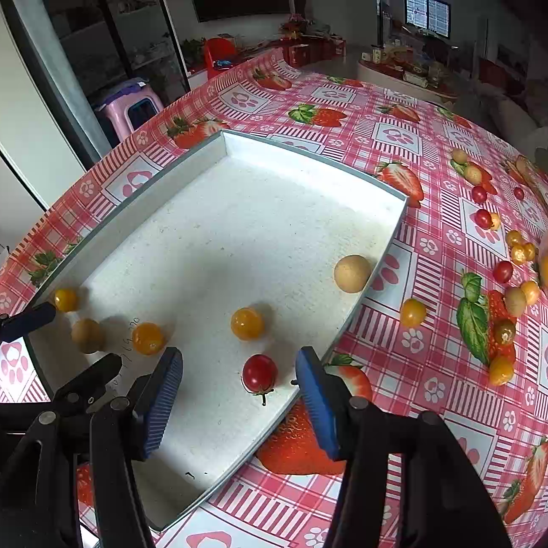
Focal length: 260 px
1. Which one is more distant from the lens: the red cherry tomato located at (259,373) or the strawberry-print tablecloth located at (434,203)?
The strawberry-print tablecloth
2. Does the red cherry tomato located at (259,373) fit in 50 mm of space side to side?
Yep
3. How far do you reckon the strawberry-print tablecloth located at (434,203) is from the red cherry tomato located at (259,373)? I need it in millimetres.
251 mm
